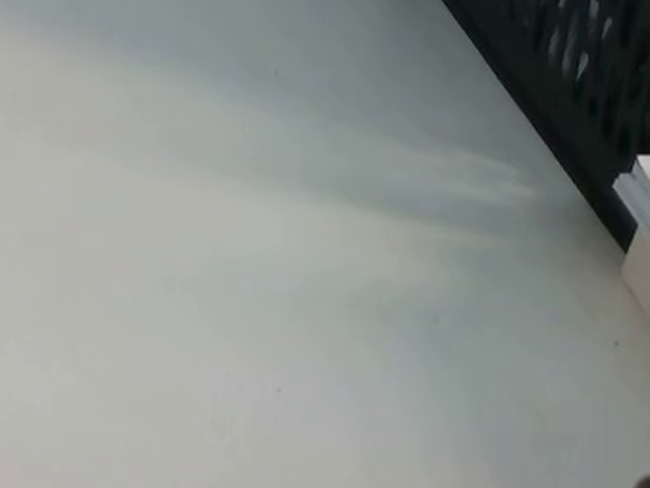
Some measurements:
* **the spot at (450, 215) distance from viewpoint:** 42.6 centimetres
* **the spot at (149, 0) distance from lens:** 51.2 centimetres
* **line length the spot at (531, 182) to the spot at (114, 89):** 16.5 centimetres
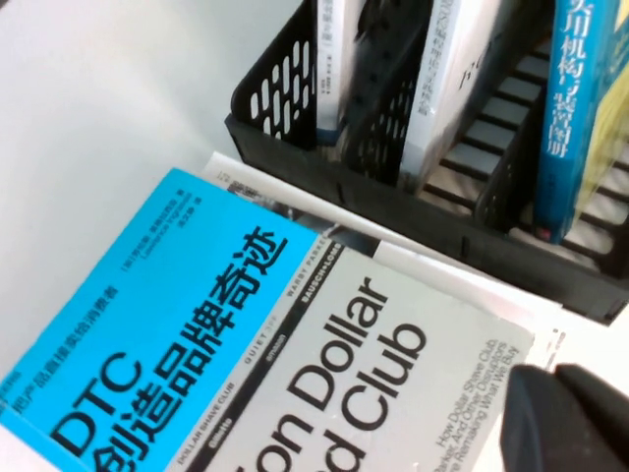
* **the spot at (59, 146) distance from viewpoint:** 50.6 centimetres
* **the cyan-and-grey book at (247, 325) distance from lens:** 31.9 centimetres
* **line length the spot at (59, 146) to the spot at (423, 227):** 33.0 centimetres
